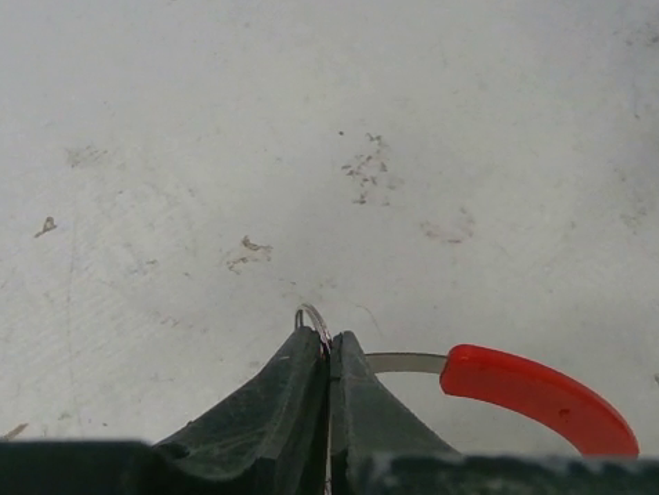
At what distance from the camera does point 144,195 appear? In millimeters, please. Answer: about 285 mm
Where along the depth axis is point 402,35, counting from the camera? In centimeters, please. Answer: about 31.5 cm
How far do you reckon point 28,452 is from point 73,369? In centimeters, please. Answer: about 24.5 cm
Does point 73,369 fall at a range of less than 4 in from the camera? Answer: nope
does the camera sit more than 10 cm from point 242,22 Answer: yep
